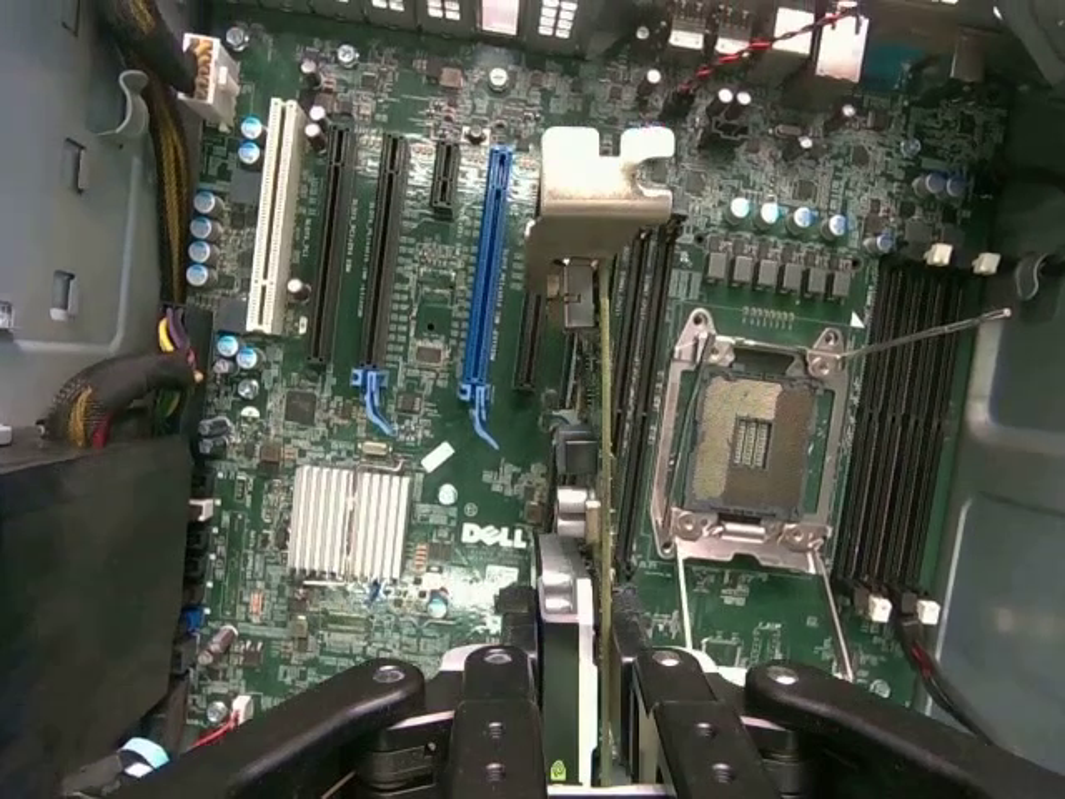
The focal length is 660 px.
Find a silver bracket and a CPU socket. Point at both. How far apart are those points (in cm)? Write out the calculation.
Silver bracket: pixel (130, 129), depth ≈ 20.3 cm
CPU socket: pixel (744, 458), depth ≈ 27.1 cm
Difference in the image plane ≈ 24.0 cm
Depth difference = 27.1 - 20.3 = 6.8 cm
Distance = √(difference in the image plane² + depth difference²) = √(24.0² + 6.8²) = 24.9 cm
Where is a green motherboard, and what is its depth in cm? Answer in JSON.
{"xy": [423, 90], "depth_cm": 25.3}
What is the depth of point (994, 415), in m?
0.265
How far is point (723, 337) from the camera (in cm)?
26.2
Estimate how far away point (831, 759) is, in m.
0.094
